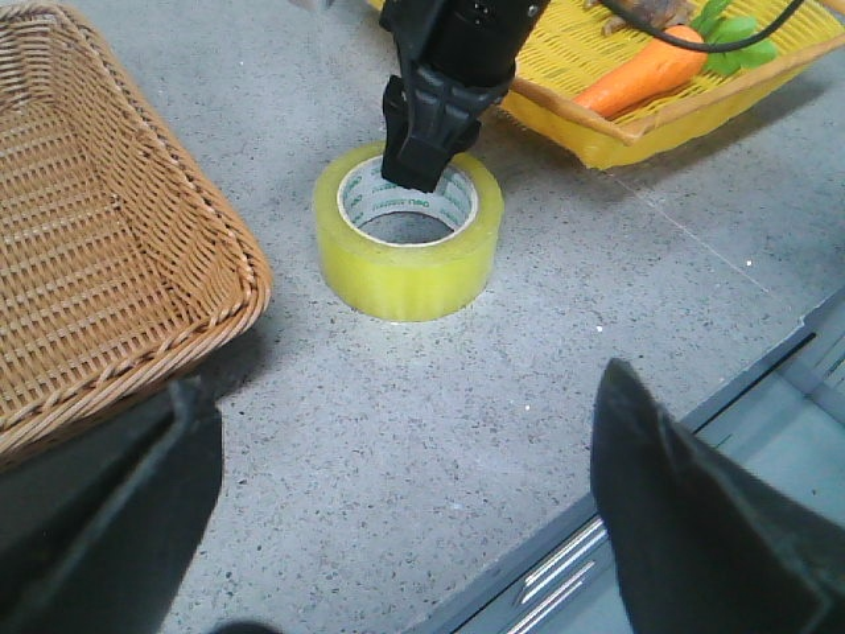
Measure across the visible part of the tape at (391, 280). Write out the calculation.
Physical size ≈ 10.1 cm
Edge pixels: (316, 222), (496, 246)
Size in pixels = √((496 - 316)² + (246 - 222)²) = 182 px
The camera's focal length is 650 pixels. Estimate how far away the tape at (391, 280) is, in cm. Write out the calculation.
Depth = focal length × physical size / size in pixels = 650 × 10.1 / 182 = 36.1 cm
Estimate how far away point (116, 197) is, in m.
0.410
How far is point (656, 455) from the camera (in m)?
0.096
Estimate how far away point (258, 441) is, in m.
0.324
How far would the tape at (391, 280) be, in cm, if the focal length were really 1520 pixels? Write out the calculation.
Depth = focal length × physical size / size in pixels = 1520 × 10.1 / 182 = 84.4 cm
